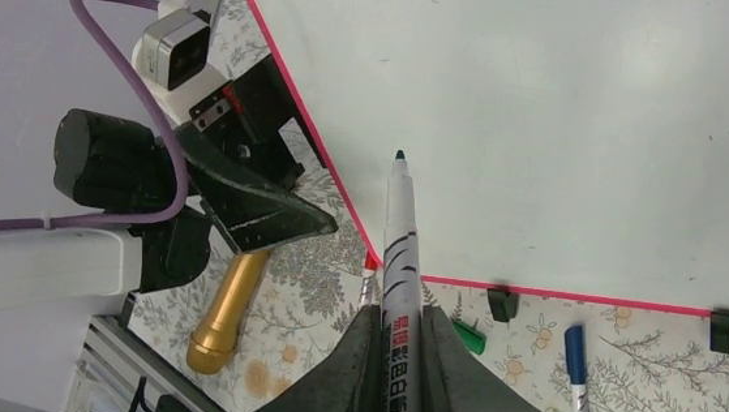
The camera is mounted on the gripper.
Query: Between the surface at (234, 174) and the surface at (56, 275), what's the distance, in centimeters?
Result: Approx. 16.3 centimeters
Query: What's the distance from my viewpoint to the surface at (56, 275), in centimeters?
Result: Approx. 42.8 centimeters
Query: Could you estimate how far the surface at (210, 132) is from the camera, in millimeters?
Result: Approx. 421 millimeters
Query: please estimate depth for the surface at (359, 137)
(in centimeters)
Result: Approx. 40.7 centimeters
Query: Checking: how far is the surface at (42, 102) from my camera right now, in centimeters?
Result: Approx. 71.4 centimeters
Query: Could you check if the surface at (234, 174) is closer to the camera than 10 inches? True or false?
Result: False
